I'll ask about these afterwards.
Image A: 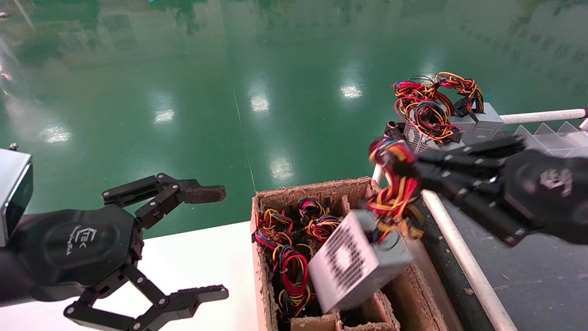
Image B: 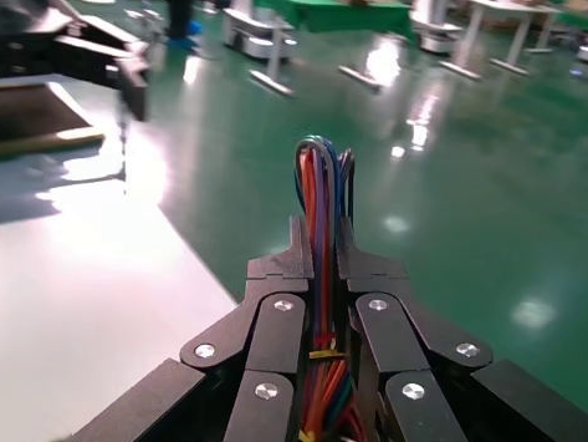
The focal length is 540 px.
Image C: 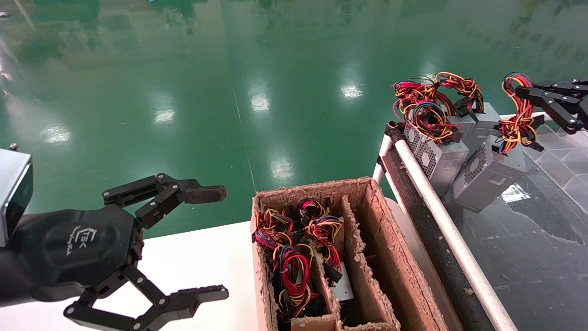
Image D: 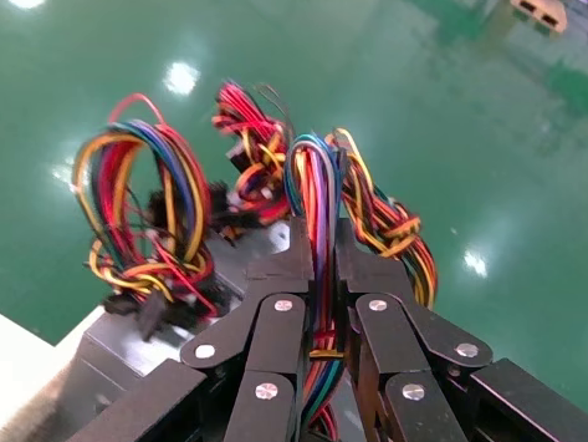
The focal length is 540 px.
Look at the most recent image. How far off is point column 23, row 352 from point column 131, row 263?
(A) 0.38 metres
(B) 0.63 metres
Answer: A
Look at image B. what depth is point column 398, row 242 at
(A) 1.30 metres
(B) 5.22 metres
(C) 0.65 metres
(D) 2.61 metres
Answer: D
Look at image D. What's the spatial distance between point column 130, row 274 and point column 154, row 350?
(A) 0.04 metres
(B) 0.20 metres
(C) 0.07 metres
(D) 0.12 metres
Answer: A
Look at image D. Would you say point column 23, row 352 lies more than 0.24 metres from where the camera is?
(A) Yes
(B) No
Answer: A
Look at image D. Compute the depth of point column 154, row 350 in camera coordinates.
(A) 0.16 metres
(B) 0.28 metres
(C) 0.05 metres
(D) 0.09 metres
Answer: B
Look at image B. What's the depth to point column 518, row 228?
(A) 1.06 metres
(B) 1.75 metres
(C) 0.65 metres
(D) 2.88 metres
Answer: D
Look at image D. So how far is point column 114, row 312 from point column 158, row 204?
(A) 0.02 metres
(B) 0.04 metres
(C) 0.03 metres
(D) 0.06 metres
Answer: D
